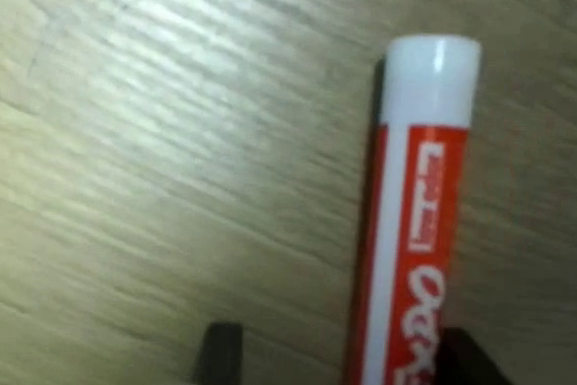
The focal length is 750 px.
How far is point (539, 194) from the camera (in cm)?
16.7
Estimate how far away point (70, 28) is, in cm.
15.9
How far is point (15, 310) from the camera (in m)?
0.167
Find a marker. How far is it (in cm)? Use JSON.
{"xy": [429, 75], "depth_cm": 14.9}
